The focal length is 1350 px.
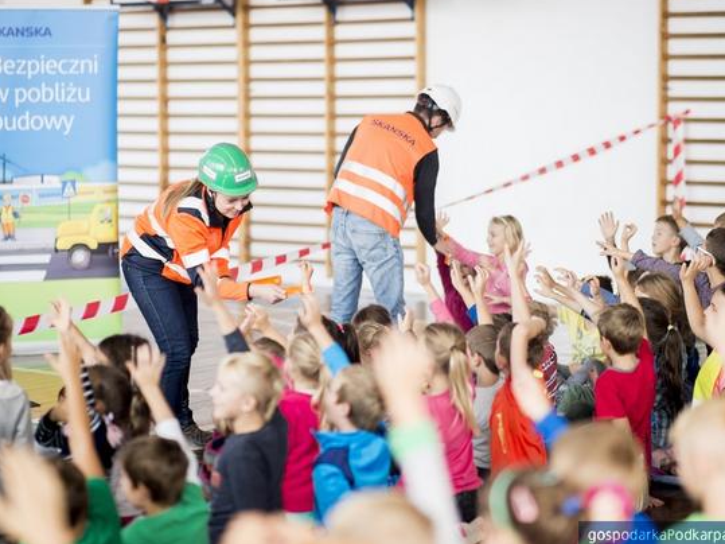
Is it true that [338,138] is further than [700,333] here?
Yes

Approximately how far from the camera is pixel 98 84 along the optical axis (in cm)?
891

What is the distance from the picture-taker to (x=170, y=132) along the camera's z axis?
13997 millimetres

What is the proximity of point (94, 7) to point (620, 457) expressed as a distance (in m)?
6.70

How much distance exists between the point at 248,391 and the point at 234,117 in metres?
9.94

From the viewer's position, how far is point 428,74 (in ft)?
40.5

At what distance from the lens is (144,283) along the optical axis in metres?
6.33

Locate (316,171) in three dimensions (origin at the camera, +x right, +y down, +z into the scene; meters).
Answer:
(-0.44, -0.97, 13.11)

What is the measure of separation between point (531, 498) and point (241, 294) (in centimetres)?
360

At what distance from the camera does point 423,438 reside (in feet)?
8.44

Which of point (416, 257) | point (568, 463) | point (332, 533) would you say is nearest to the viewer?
point (332, 533)

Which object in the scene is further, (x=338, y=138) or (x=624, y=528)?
(x=338, y=138)

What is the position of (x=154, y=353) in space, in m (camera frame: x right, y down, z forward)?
(-0.63, 0.25, 4.08)

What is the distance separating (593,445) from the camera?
2.85m

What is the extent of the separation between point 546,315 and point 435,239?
111 cm

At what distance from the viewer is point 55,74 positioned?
881 centimetres

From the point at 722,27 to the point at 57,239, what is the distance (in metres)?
5.57

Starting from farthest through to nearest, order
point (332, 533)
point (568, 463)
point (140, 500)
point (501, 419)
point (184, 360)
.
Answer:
point (184, 360), point (501, 419), point (140, 500), point (568, 463), point (332, 533)

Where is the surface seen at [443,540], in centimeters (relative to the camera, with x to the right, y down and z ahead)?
(16, 53, 266)

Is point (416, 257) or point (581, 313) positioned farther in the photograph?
point (416, 257)

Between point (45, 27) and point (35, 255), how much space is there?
1485 mm

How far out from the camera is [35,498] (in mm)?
2153

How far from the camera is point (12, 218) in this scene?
8864mm
